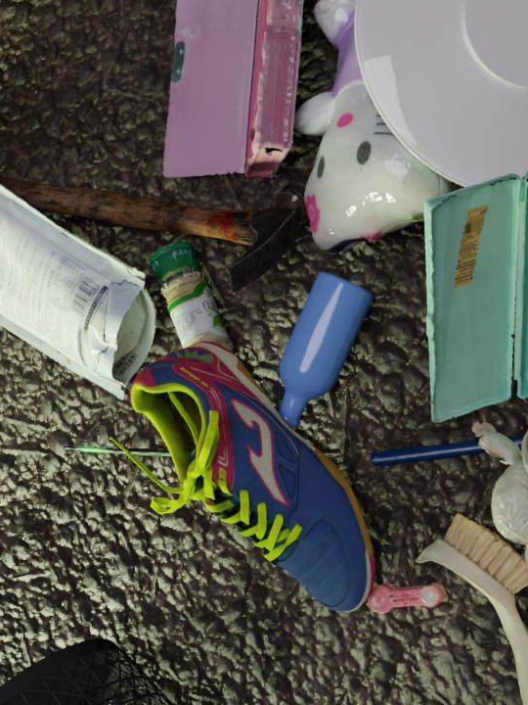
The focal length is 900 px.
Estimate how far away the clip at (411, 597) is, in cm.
68.5
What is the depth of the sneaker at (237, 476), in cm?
67.8
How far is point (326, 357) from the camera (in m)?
0.686
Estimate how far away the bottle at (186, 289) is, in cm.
75.3
